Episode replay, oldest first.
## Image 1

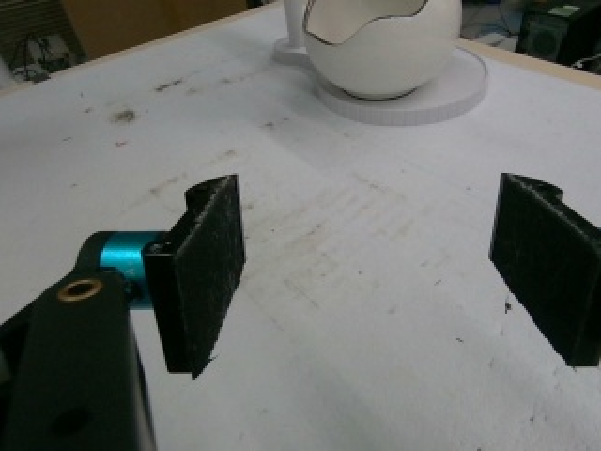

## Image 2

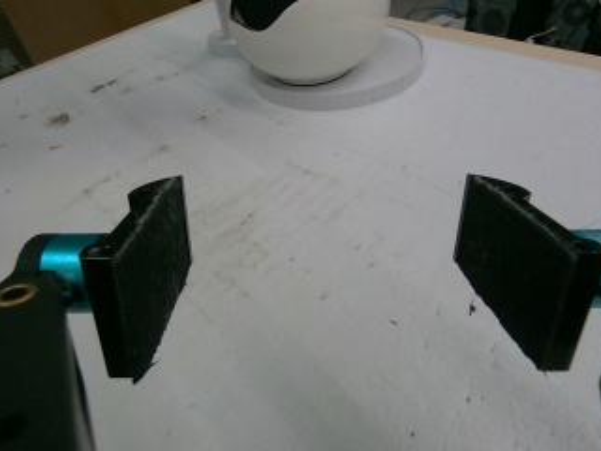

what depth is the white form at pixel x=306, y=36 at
11.8 inches

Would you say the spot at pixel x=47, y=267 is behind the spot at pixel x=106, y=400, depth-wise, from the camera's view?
no

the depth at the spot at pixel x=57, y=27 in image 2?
63.3 inches

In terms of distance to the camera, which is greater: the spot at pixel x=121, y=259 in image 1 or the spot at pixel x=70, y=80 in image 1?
the spot at pixel x=70, y=80 in image 1

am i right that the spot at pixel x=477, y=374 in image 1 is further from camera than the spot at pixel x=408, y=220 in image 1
no

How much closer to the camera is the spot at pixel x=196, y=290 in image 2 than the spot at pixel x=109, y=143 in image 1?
6.5 inches

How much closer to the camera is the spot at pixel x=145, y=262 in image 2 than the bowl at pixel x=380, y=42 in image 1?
8.4 inches

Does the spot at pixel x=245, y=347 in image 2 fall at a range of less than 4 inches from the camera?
no

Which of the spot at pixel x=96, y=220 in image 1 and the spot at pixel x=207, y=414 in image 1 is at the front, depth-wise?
the spot at pixel x=207, y=414 in image 1

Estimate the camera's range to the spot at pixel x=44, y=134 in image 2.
15.1 inches

